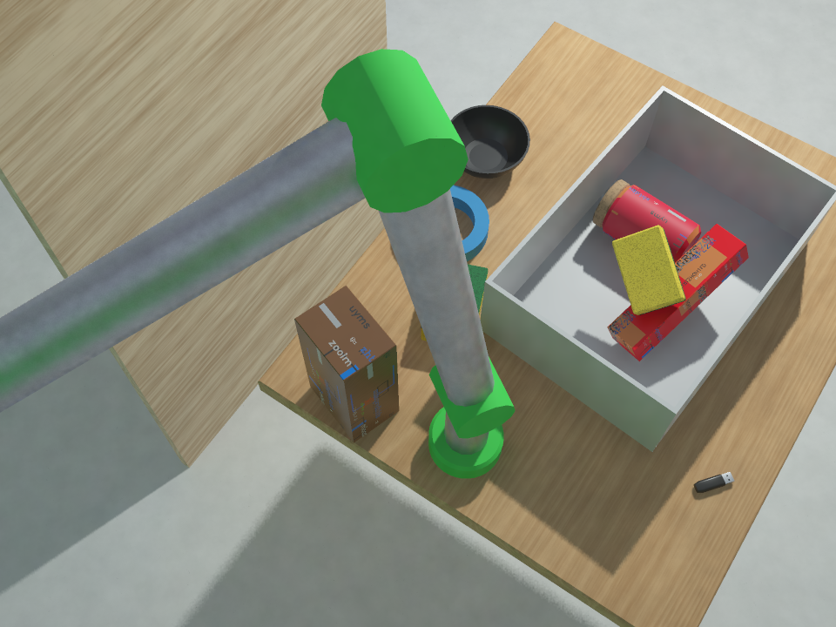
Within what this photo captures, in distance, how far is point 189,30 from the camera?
1.27m

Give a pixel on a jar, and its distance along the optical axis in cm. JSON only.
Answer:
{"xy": [643, 213], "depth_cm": 122.6}

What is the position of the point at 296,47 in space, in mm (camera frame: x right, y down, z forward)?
(-190, -417, 1522)

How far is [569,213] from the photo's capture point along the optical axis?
4.069 ft

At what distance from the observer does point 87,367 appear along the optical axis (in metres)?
2.13

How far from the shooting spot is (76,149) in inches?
47.16

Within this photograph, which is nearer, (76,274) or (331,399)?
(76,274)

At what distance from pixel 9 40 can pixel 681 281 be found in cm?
80.2

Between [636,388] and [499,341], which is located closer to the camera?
[636,388]

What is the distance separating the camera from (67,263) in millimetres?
1302

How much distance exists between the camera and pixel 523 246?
115.0cm

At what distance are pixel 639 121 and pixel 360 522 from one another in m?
1.06

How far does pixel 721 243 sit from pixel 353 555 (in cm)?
106.9

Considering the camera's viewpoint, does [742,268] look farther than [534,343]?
Yes

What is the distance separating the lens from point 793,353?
1.22 meters

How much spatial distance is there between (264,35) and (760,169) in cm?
72.5

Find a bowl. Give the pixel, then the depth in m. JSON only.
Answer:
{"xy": [491, 140], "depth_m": 1.366}

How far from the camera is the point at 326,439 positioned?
2.05 m

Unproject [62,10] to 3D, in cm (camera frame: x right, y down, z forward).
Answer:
(-38.8, -33.0, 106.0)
